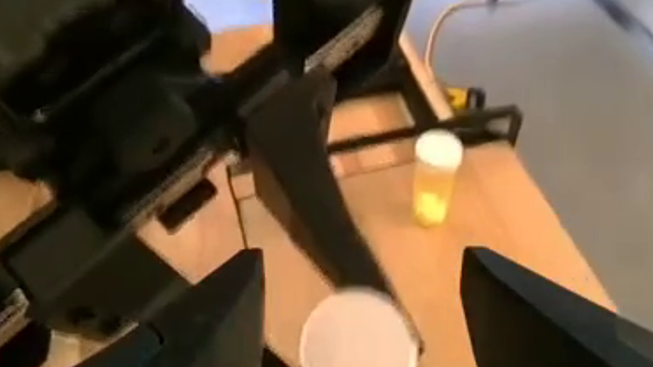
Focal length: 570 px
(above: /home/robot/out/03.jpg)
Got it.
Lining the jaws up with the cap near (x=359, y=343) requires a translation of 0.1 centimeters to the left and 2.6 centimeters down.
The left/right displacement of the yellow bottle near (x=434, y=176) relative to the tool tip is 5.7 centimeters to the right.
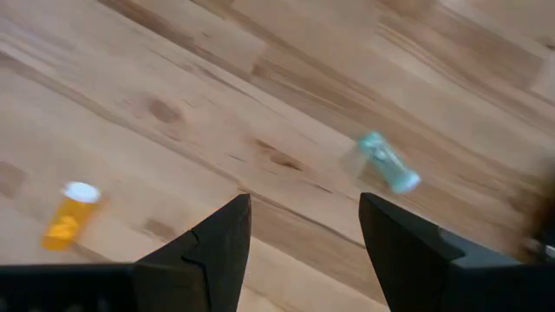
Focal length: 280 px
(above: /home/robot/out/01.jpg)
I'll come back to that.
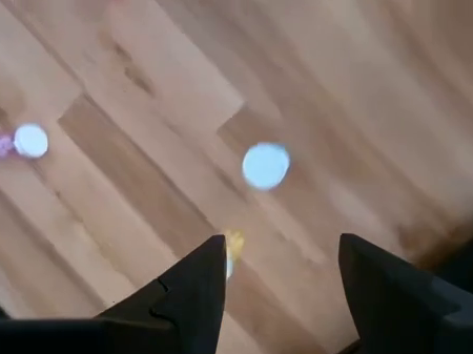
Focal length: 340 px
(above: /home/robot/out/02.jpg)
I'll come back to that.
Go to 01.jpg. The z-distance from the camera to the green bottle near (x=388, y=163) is 28.3 centimeters.
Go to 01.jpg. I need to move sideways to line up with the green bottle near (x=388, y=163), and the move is 9.5 centimeters to the right.
